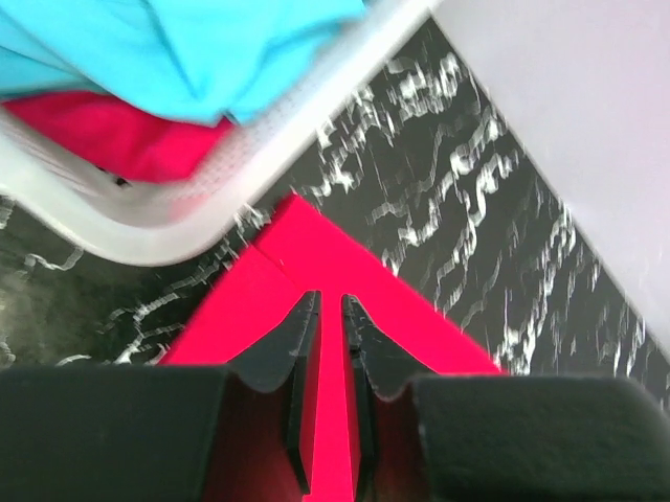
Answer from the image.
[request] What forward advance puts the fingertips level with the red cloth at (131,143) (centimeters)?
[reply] 10.5 centimeters in the pointing direction.
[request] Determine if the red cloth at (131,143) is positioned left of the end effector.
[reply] yes
